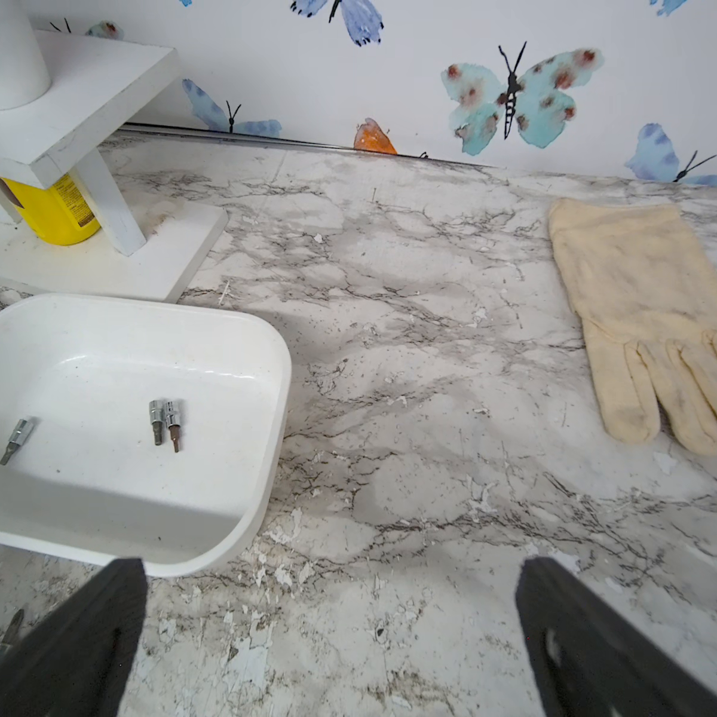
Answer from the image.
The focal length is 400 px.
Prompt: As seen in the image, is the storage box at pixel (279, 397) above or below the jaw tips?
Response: Above

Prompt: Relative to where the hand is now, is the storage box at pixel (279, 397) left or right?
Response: Left

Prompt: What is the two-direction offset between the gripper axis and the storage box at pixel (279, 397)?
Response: 28 mm to the left, 48 mm down

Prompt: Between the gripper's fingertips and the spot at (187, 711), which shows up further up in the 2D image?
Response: The gripper's fingertips

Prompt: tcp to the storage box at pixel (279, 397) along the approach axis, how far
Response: 155 mm

